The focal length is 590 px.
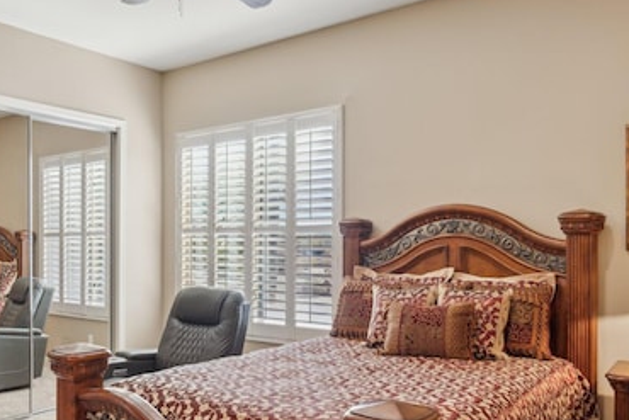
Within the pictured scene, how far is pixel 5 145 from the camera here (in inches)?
167

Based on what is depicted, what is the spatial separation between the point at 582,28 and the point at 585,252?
1260mm

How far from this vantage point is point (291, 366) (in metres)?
2.73

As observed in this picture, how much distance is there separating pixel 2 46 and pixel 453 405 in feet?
13.0

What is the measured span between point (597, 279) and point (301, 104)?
2374mm

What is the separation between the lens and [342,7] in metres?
4.09

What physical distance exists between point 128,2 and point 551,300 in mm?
2764

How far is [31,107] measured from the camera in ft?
14.3

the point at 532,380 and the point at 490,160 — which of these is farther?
the point at 490,160

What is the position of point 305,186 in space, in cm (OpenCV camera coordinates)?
(-8, -17, 448)

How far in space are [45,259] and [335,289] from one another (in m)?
2.23

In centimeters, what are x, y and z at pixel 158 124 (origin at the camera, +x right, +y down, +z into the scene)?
(-145, -78, 544)

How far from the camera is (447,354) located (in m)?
2.91

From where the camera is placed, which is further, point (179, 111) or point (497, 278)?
point (179, 111)

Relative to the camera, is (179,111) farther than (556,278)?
Yes

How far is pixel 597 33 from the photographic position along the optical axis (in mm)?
3416

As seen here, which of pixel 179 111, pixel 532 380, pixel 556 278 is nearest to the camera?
pixel 532 380

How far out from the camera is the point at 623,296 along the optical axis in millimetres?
3256

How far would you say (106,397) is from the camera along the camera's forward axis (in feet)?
7.24

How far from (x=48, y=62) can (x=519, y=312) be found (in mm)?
3816

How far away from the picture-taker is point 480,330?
3014mm

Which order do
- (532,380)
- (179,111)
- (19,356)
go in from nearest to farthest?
(532,380), (19,356), (179,111)

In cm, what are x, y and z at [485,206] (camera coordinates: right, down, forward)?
(104, -2, 372)
